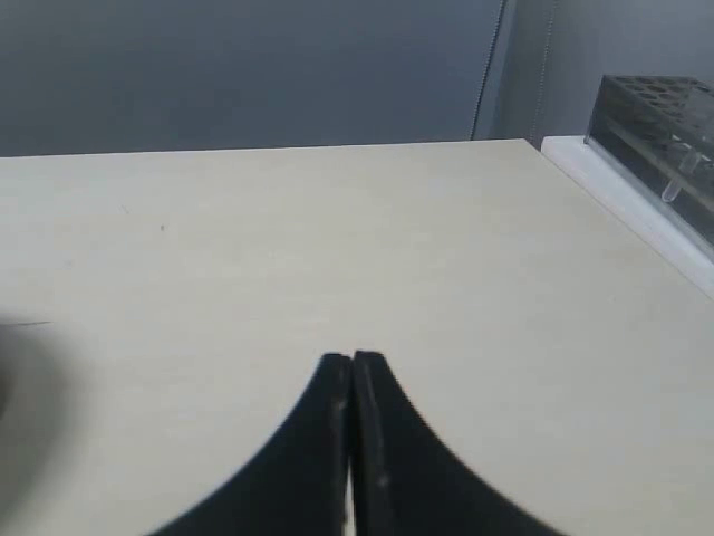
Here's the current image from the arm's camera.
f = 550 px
What's the spatial distance between pixel x=270, y=375 and the dark rack near x=662, y=116 in mm? Leave out the unit.
=> 468
What's the 3D distance pixel x=443, y=261 to pixel x=307, y=78 in mm? Leave out the unit.
=> 553
Okay, the dark rack near x=662, y=116 versus pixel x=443, y=261: which one's closer to the camera?
=> pixel x=443, y=261
More than 200 mm between the camera and pixel x=493, y=328? Write 1 for yes and 0 for no.
=> 1
Give me the direct distance from pixel x=96, y=463 to pixel x=263, y=421. Measure in mm. Leave out the unit.
=> 93
